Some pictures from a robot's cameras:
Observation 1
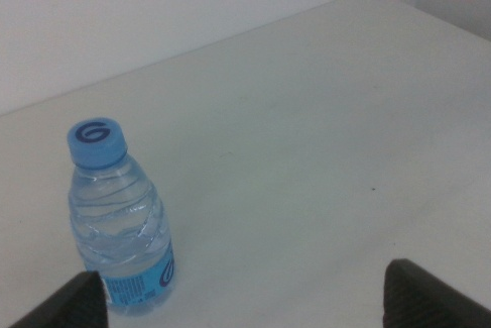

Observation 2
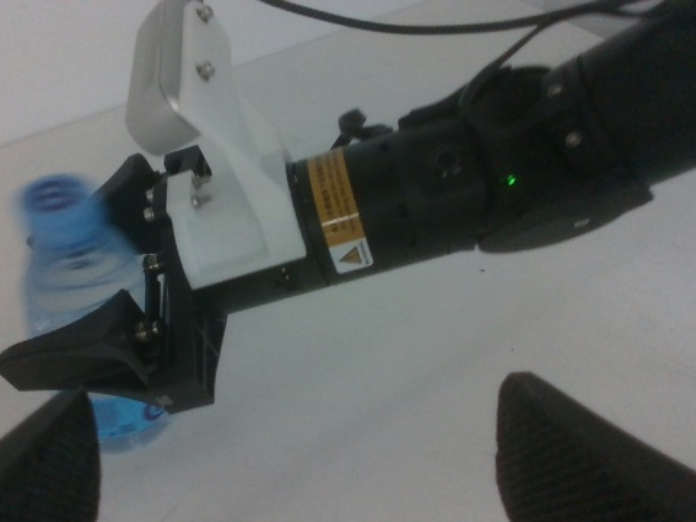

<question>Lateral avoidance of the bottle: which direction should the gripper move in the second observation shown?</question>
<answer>right</answer>
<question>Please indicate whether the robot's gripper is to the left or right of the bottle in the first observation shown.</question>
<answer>right</answer>
